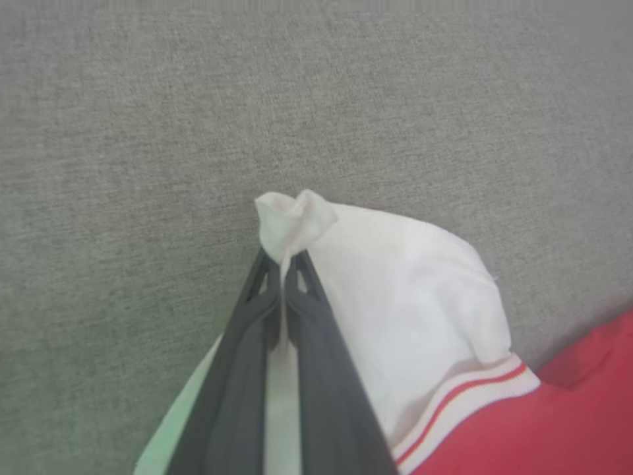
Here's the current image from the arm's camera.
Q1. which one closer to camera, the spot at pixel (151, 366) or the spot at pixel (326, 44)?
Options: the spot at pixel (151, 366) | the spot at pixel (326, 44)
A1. the spot at pixel (151, 366)

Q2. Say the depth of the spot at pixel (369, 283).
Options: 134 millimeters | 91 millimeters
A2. 134 millimeters

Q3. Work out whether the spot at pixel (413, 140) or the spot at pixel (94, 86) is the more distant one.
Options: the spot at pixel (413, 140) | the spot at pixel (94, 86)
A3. the spot at pixel (413, 140)

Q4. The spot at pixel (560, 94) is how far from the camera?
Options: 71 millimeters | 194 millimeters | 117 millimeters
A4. 194 millimeters

